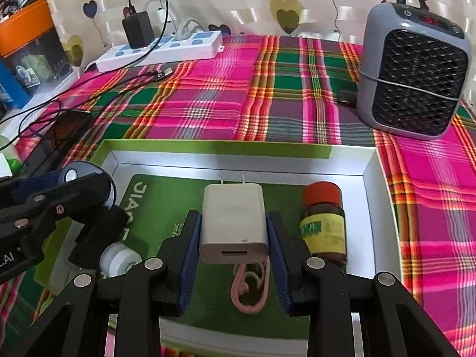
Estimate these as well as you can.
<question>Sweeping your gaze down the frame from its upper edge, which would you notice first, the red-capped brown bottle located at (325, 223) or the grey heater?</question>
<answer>the grey heater</answer>
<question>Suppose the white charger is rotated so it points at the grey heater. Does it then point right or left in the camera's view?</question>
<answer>right</answer>
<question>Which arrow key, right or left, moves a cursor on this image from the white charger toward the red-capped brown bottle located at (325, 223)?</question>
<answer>right</answer>
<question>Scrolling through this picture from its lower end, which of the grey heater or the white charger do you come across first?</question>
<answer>the white charger</answer>
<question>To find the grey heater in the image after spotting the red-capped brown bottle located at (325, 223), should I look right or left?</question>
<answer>right</answer>
